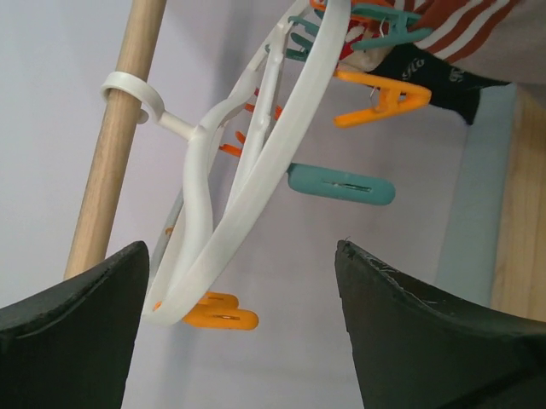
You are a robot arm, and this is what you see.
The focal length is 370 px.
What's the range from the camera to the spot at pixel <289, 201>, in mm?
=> Approximately 625 mm
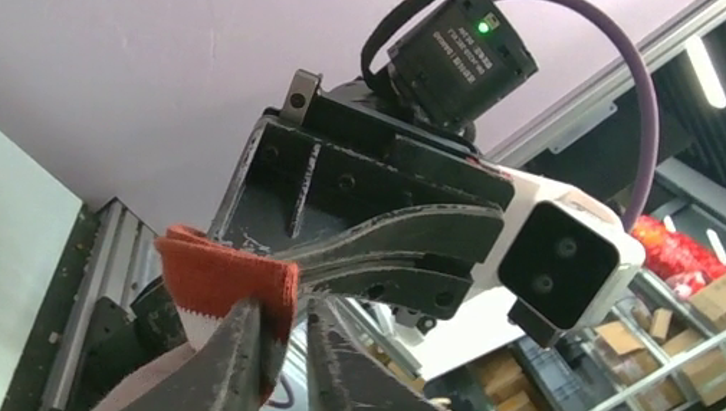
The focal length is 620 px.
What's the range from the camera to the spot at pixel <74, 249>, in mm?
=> Approximately 652 mm
